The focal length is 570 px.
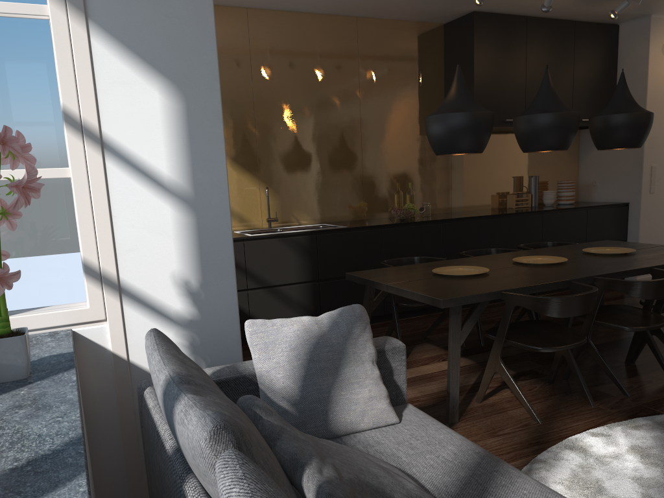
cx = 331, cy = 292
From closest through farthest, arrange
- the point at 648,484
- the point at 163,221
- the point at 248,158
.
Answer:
the point at 163,221 < the point at 648,484 < the point at 248,158

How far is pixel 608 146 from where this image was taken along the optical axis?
397 cm

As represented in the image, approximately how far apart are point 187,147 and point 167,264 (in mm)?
454

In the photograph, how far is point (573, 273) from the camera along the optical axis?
3.41 metres

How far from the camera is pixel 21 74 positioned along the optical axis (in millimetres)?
18312

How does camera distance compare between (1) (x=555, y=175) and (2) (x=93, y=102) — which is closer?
(2) (x=93, y=102)

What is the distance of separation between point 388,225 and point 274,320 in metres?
3.21

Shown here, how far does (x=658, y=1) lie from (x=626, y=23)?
72cm

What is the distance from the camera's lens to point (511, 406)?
3218mm

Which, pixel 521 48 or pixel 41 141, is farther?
pixel 41 141

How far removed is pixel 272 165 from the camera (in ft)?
17.3

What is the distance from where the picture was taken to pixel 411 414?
84.7 inches

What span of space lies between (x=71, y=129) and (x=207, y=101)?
1.63ft

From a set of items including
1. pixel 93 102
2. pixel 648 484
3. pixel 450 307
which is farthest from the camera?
pixel 450 307

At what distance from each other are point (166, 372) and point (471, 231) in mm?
4469

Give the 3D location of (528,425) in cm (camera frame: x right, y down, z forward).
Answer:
(102, 69, 298)

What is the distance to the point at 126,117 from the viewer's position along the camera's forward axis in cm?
207

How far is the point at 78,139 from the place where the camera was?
2.01 metres

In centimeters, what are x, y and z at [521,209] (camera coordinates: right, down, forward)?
(203, -89, 613)

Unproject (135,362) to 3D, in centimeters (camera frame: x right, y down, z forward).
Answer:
(-76, 27, 222)

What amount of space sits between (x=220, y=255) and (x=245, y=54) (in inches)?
132

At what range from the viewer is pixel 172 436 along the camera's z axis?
58.4 inches

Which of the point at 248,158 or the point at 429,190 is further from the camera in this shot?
the point at 429,190
